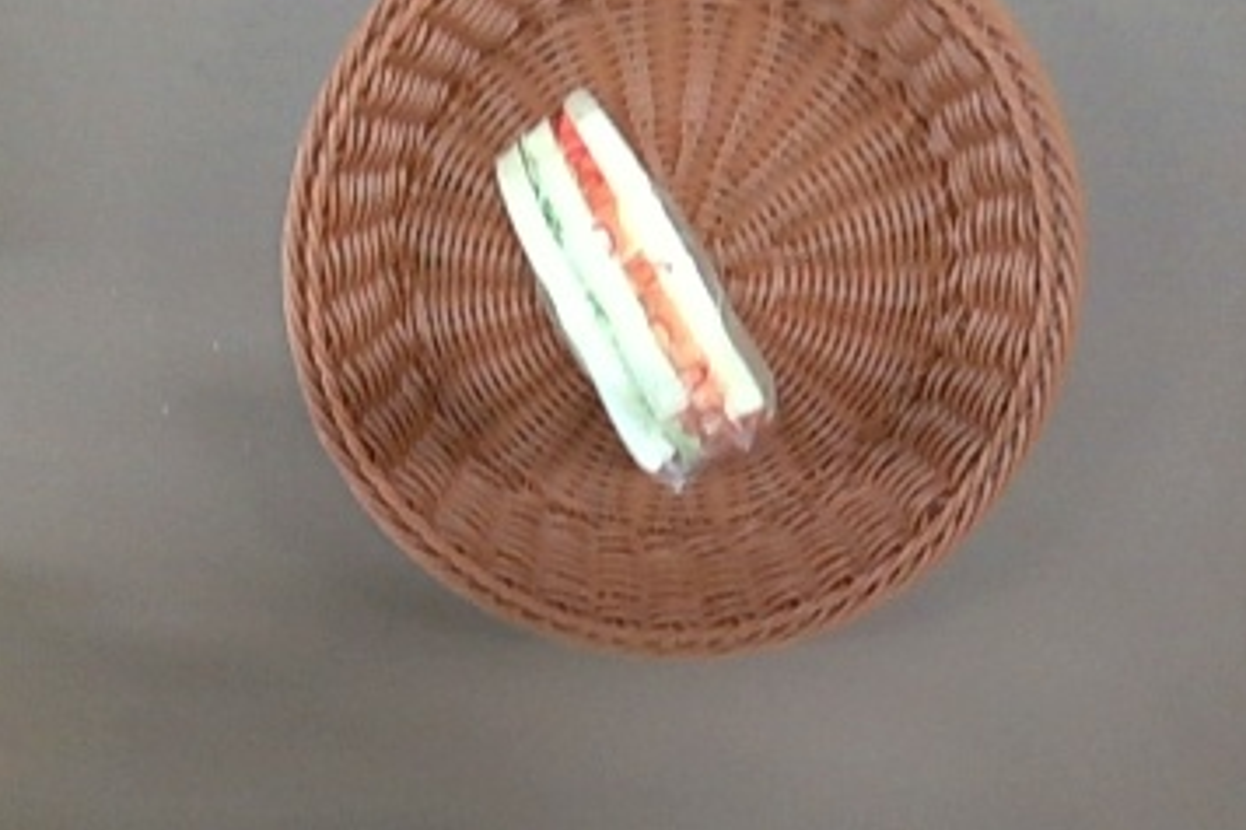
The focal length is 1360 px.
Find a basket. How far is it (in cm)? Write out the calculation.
Location: (838, 103)
Edges: (288, 255), (1079, 255)
Apparent size = 1079 - 288 = 791 px
Physical size ≈ 28.8 cm
Depth = focal length * physical size / apparent size = 1360 * 28.8 / 791 = 49.5 cm
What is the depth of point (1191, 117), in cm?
53.1
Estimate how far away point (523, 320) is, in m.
0.543
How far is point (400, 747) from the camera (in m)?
0.618
